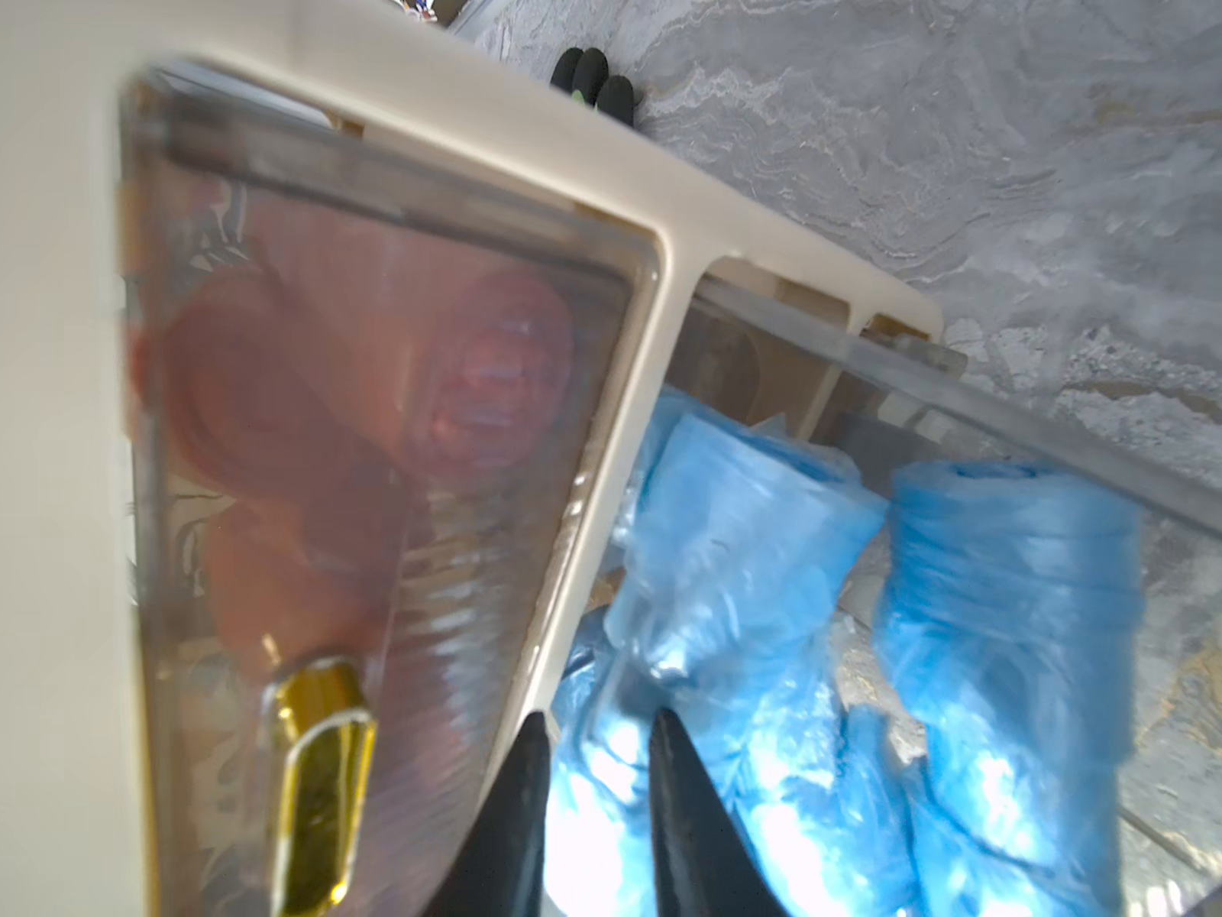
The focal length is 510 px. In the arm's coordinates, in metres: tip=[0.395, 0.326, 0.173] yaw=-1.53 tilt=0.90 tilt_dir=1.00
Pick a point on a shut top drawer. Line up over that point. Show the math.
Shut top drawer: at (401, 230)
Where the gripper would land: (896, 586)
Error right in the picture ≈ 0.008 m (as if seen from straight overhead; perspective puts the point's pixel left of the landing spot)
Error up in the picture ≈ 0.074 m
Picture right, in the arm's axes = (cos(yaw), sin(yaw)) = (cos(-1.53), sin(-1.53)) = (0.041, -0.999)
Picture up, in the arm's axes = (-sin(yaw), cos(yaw)) = (0.999, 0.041)
Move = error right × picture right + error up × picture up = 0.008 × (0.041, -0.999) + 0.074 × (0.999, 0.041) = (0.074, -0.005) m
Goal = tip + move = (0.395, 0.326) + (0.074, -0.005) = (0.469, 0.321) m
Length of the move = √(0.074² + (-0.005)²) = 0.074 m
Lined up to begin with (within 0.02 m)? 0.074 ≥ 0.02, so no
